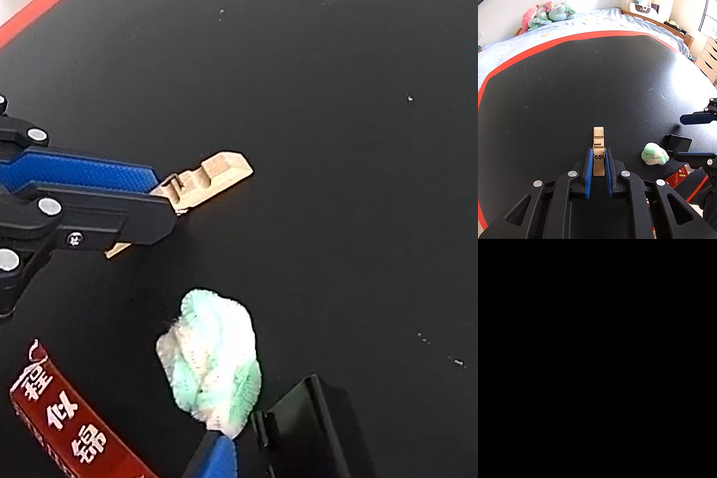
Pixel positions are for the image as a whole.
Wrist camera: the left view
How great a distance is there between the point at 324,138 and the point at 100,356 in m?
0.107

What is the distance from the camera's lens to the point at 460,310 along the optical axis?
136 millimetres

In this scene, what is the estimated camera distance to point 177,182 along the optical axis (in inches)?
7.36

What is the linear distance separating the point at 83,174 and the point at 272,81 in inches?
3.55

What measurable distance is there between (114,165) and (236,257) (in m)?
0.054

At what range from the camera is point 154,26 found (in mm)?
279

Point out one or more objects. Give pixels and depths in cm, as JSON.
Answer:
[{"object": "clothespin", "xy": [213, 177], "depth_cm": 18.6}, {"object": "red packet", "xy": [77, 441], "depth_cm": 13.1}, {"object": "green-and-white crumpled wad", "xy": [213, 361], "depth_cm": 13.2}]

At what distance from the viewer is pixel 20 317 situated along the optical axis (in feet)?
0.602

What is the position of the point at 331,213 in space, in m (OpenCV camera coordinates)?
(0.029, -0.008, 0.168)

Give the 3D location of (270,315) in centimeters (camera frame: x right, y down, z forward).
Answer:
(0.9, 2.2, 15.3)

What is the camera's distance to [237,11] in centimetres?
26.4

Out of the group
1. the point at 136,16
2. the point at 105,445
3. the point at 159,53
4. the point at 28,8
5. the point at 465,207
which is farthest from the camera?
the point at 28,8

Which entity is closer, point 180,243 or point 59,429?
point 59,429

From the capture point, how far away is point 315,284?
6.07 inches

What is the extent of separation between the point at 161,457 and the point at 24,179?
9.6 cm

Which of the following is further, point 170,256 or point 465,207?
point 170,256

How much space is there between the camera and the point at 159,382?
0.495ft

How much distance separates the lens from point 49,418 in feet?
0.453
